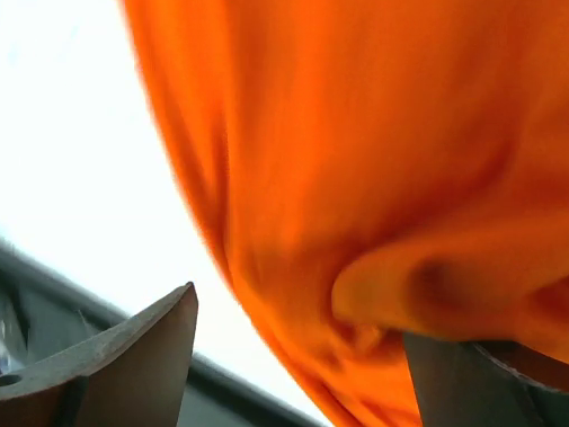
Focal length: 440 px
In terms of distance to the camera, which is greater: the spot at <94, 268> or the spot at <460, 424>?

That would be the spot at <94, 268>.

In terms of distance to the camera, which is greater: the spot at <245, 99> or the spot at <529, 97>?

That would be the spot at <245, 99>.

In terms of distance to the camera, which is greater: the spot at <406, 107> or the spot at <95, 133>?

That would be the spot at <95, 133>.

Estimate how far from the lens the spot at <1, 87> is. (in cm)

The depth is 24.0 cm.

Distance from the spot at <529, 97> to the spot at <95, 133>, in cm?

Estimated: 18.2 cm.

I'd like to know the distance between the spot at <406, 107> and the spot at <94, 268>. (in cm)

They're about 21.5 cm apart.

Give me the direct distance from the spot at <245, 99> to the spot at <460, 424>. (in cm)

That's roughly 11.0 cm.

